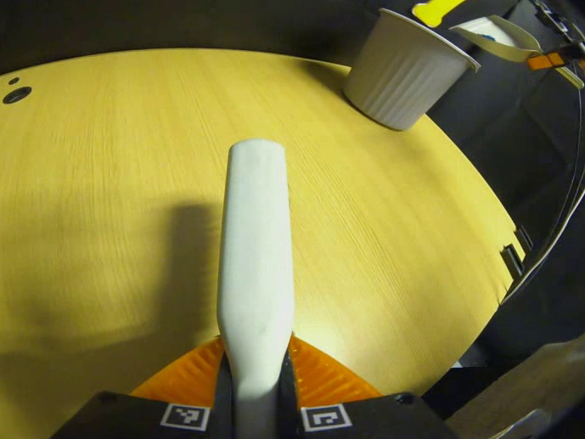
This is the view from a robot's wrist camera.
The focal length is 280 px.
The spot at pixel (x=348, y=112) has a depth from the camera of 45.5 cm.
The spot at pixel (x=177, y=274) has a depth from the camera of 19.4 cm.
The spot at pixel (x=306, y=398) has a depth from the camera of 8.6 cm.
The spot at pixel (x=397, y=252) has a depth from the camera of 31.1 cm.
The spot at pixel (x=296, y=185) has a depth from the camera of 29.9 cm.
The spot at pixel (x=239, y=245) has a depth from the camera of 12.5 cm.
